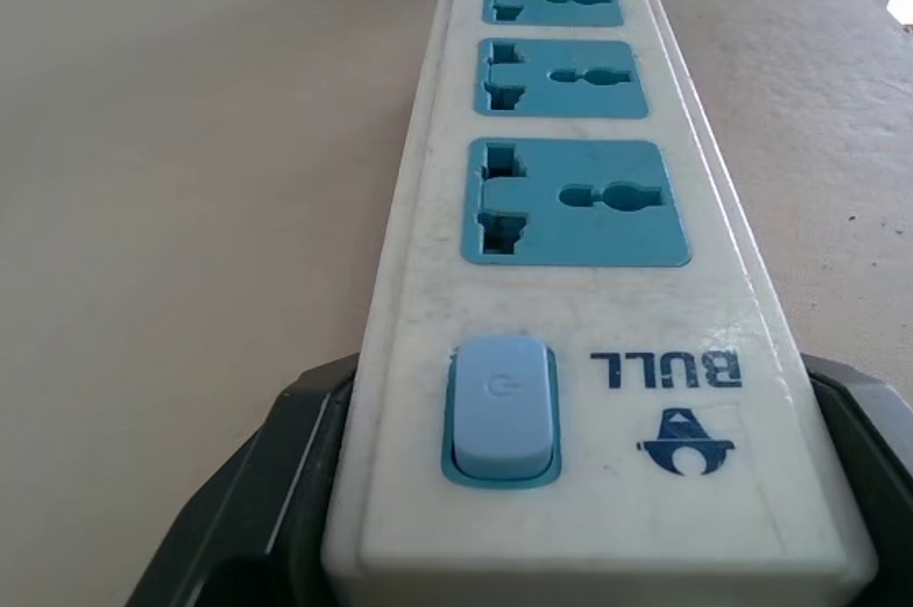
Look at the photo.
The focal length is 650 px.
A gripper closing on the blue switch needs an opening of about 0.5 in.
The blue switch appears at a camera distance of 2.7 in.
